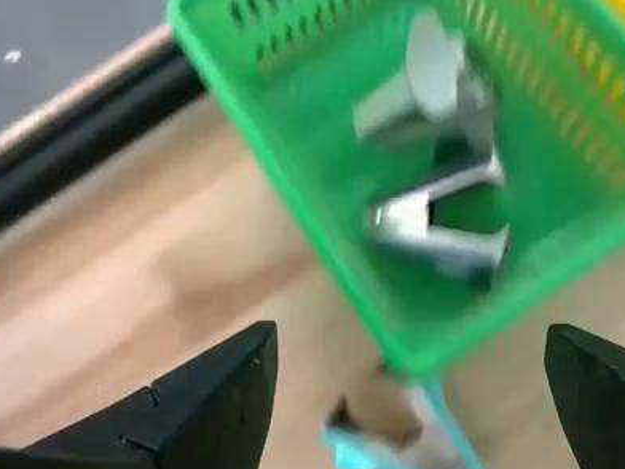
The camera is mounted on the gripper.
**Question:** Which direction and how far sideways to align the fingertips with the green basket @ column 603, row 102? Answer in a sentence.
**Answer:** Lining my fingers up with the green basket @ column 603, row 102 takes a sideways move of 7 centimeters to the right.

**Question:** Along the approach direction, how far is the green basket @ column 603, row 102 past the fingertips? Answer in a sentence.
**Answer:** The remaining forward travel before the fingers are even with the green basket @ column 603, row 102 is 8 centimeters.

